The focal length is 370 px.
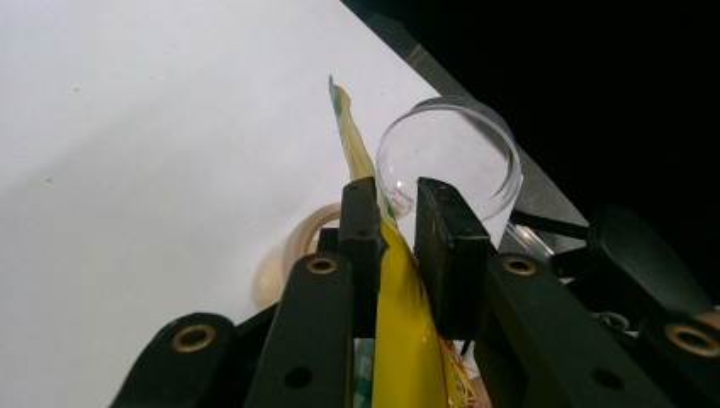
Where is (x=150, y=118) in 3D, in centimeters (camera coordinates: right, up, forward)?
(-16.1, 6.6, 28.2)

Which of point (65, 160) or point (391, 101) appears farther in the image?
point (391, 101)

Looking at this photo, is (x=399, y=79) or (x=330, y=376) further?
(x=399, y=79)

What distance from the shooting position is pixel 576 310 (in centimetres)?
6.2

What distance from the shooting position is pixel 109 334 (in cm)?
22.5

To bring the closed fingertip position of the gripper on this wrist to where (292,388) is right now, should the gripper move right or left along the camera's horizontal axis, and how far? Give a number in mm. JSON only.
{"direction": "left", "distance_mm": 19}

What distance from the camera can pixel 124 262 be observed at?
0.794 feet

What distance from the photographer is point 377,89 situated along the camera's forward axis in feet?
1.335

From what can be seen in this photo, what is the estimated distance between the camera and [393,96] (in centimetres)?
41.5

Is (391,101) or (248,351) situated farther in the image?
(391,101)

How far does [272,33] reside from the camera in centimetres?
36.5

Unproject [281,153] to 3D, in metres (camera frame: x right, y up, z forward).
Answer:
(-0.069, 0.044, 0.324)

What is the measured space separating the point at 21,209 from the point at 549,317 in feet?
0.959

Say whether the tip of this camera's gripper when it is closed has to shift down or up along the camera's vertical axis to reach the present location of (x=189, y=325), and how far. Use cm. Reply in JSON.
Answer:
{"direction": "down", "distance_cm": 1.8}

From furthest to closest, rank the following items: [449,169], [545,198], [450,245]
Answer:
[545,198] → [449,169] → [450,245]

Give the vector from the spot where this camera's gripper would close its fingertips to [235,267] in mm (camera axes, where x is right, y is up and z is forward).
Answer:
(-103, -45, 162)

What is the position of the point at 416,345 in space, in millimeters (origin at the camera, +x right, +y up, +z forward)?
(13, -32, 82)

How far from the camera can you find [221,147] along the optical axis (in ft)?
0.986

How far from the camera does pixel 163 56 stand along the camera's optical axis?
0.303 metres

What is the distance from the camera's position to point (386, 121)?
1.302 ft

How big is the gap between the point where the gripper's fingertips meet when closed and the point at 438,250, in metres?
0.029

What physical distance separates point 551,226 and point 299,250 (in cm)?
136.8

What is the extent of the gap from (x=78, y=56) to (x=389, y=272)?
308 millimetres

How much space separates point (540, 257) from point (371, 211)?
1532 millimetres

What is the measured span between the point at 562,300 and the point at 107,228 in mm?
272

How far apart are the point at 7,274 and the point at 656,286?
0.518 meters

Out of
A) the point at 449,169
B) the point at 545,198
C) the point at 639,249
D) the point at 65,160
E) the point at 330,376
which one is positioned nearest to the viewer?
the point at 330,376
